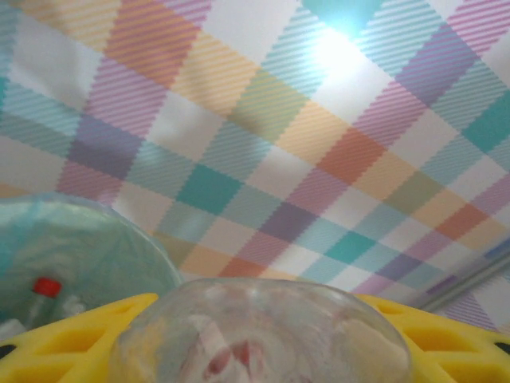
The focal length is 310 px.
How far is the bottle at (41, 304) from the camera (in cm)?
40.5
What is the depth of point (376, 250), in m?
0.71
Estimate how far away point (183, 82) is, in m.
0.41
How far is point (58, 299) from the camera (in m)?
0.42
